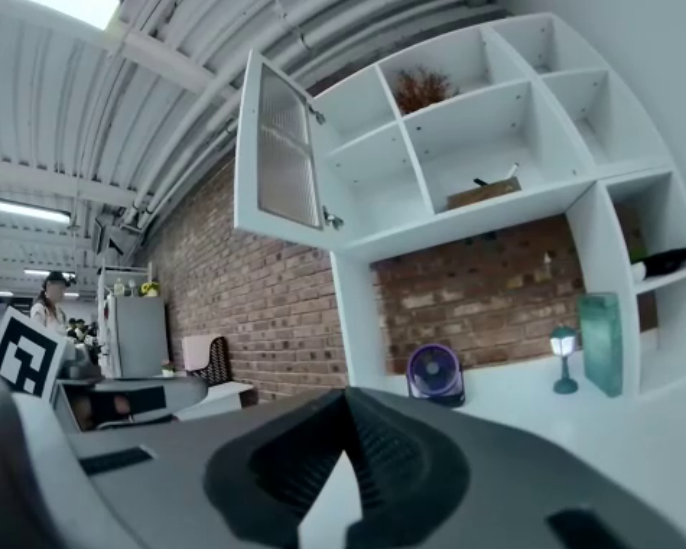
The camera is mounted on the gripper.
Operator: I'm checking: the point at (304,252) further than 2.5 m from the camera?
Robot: No
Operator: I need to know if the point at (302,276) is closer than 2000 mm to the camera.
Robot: Yes
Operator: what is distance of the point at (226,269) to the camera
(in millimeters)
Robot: It's roughly 1408 mm from the lens.
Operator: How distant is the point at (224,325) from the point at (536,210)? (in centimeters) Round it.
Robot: Straight line: 171 cm.
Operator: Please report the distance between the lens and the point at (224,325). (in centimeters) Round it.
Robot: It's roughly 138 cm from the lens.
